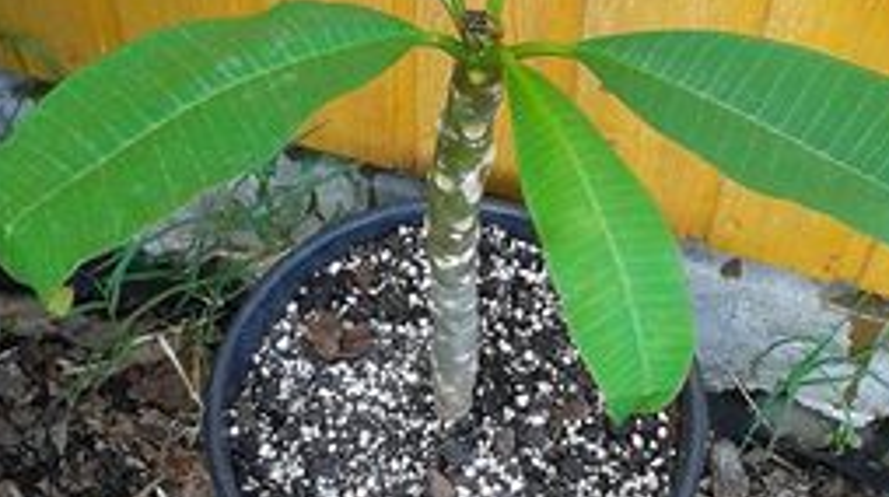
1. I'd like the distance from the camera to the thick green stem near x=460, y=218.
It's roughly 1081 millimetres from the lens.
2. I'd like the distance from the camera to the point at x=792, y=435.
It's roughly 1419 millimetres from the lens.
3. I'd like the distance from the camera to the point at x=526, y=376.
It's roughly 1274 millimetres from the lens.
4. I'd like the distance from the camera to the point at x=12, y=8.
It's roughly 1388 millimetres from the lens.
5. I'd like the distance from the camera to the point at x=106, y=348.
It's roughly 1445 millimetres from the lens.
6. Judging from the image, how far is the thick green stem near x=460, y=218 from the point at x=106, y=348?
Straight line: 422 millimetres.
